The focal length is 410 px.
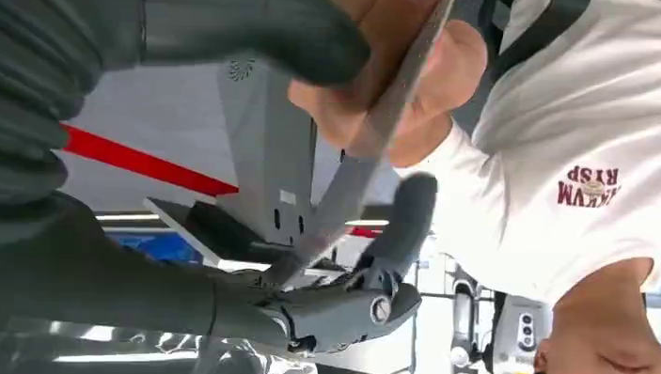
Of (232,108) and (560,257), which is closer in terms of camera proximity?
(560,257)

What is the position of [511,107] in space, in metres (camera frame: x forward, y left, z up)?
(0.666, -0.299, 0.131)

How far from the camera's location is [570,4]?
55.6cm

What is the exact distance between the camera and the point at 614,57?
58.0 cm

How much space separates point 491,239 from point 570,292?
5.83 inches

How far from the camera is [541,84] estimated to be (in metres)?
0.629

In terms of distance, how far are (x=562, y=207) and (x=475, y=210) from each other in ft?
0.448

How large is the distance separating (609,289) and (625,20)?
39.2cm

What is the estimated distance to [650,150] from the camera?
60.8cm

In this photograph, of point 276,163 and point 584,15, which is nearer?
point 584,15

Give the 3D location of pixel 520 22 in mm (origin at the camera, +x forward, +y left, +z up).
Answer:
(632, -297, 258)

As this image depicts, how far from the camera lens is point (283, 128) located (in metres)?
1.078

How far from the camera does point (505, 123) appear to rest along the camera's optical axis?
2.205 ft

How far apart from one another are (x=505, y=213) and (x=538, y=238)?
6.5 cm

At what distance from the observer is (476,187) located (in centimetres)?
60.5

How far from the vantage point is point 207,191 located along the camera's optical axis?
3.477 feet

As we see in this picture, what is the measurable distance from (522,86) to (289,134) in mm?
611

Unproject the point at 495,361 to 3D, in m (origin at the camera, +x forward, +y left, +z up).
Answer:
(1.587, -0.656, -0.696)

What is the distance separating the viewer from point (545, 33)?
1.960 ft

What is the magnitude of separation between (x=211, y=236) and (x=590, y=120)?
2.417ft
